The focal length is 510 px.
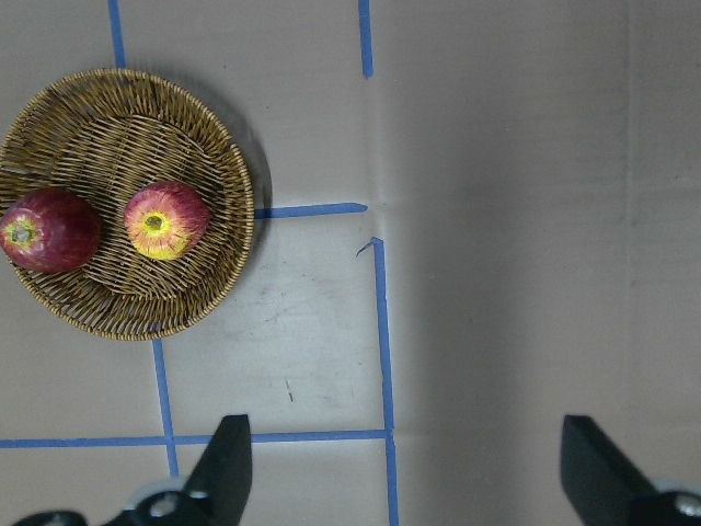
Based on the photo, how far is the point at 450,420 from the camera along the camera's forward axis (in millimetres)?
540

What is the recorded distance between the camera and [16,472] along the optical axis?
58.6 cm

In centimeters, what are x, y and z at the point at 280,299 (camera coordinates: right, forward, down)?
(-8.1, 52.8, 3.8)

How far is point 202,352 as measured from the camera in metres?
0.54

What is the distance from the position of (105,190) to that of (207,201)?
10.4 centimetres

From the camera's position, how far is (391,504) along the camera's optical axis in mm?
563

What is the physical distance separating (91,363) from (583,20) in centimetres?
59.9

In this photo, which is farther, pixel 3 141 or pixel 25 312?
pixel 25 312

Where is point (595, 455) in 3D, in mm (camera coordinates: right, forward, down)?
(56, 121, 45)

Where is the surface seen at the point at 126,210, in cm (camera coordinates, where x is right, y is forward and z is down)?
(-20.8, 45.5, -4.7)

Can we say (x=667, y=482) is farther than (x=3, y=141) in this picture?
Yes

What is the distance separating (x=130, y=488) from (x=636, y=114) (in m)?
0.66

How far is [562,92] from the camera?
1.545 ft

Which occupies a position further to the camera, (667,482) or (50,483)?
(50,483)

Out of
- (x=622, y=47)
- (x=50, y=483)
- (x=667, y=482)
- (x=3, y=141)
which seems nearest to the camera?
(x=622, y=47)

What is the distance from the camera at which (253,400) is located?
1.806ft

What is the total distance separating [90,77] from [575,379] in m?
0.55

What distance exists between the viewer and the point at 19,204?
1.483 ft

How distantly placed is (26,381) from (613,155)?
2.149 feet

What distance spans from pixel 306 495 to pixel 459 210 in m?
0.35

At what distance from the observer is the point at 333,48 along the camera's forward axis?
0.48m

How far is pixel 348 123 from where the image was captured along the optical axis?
0.49m

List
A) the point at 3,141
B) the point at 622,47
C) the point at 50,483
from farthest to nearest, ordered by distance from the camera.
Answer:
1. the point at 50,483
2. the point at 3,141
3. the point at 622,47
